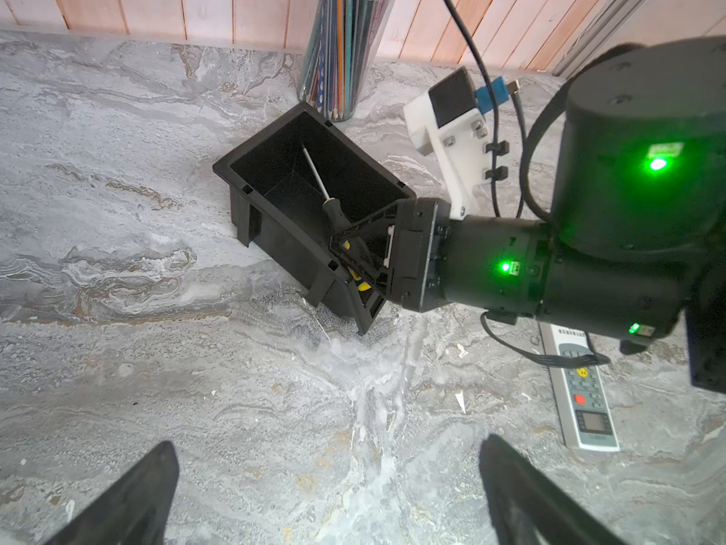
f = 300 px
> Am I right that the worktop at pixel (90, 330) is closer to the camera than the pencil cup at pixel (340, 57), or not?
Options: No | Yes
Yes
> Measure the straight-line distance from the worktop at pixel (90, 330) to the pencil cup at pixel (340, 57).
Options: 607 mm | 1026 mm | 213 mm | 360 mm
360 mm
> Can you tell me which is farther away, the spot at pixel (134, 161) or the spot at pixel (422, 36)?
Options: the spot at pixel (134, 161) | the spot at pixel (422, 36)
the spot at pixel (422, 36)
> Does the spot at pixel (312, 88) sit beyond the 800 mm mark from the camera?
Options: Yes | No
No
